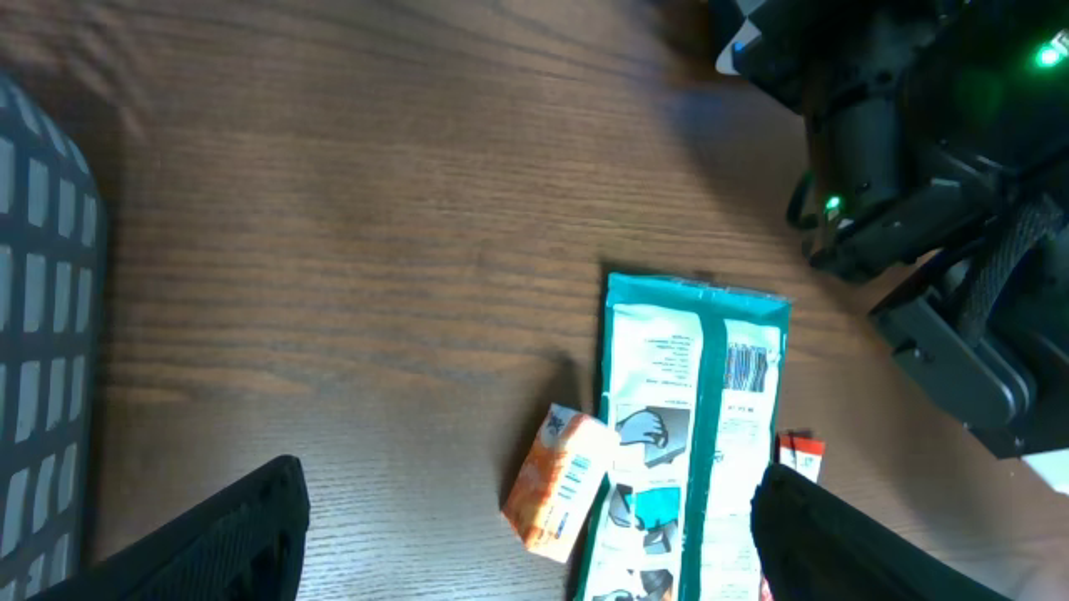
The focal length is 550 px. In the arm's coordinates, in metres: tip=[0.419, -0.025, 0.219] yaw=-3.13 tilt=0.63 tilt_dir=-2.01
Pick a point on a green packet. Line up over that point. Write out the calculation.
Green packet: at (695, 334)
Where the gripper would land: (415, 397)
Gap right in the image ≈ 0.169 m
Gap up in the image ≈ 0.039 m
Image right, in the arm's axes = (cos(yaw), sin(yaw)) = (cos(-3.13), sin(-3.13)) = (-1.000, -0.012)
Image up, in the arm's axes = (-sin(yaw), cos(yaw)) = (0.012, -1.000)
Move = gap right × image right + gap up × image up = 0.169 × (-1.000, -0.012) + 0.039 × (0.012, -1.000) = (-0.169, -0.041) m
Target = tip + move = (0.419, -0.025) + (-0.169, -0.041) = (0.250, -0.066) m
Distance to move = √((-0.169)² + (-0.041)²) = 0.174 m
Lined up before moving (within 0.02 m)? 0.174 ≥ 0.02, so no
